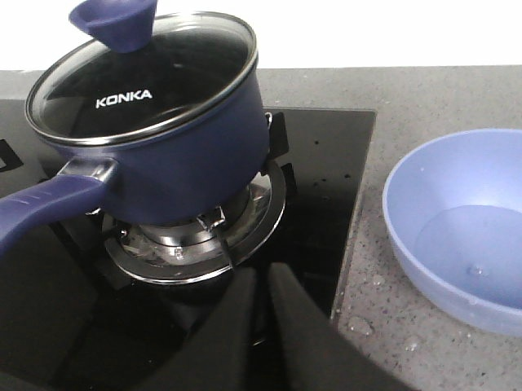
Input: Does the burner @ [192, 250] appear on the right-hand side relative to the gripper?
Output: No.
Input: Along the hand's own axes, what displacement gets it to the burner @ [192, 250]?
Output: Left by 5.8 cm, down by 9.8 cm, forward by 20.0 cm.
